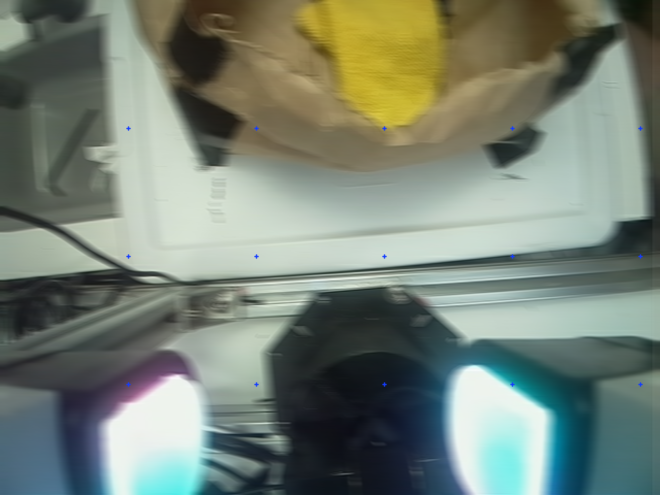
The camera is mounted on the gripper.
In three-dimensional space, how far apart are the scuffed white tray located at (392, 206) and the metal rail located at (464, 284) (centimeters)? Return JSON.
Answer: {"value_cm": 8.8}
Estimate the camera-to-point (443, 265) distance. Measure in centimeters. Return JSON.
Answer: {"value_cm": 28.2}
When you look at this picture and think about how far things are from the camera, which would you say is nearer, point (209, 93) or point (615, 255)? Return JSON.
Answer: {"value": "point (209, 93)"}
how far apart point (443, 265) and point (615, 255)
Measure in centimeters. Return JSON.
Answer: {"value_cm": 15.4}
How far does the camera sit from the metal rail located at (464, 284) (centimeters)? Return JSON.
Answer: {"value_cm": 28.0}
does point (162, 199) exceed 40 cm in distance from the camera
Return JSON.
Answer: {"value": false}
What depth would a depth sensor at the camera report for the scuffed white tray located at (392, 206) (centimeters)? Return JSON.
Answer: {"value_cm": 27.7}
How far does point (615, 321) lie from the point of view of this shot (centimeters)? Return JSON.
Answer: {"value_cm": 27.7}
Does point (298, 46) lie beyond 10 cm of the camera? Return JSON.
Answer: {"value": true}
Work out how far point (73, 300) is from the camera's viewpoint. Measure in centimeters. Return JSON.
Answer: {"value_cm": 29.2}
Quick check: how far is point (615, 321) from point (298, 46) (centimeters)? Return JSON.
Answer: {"value_cm": 35.7}
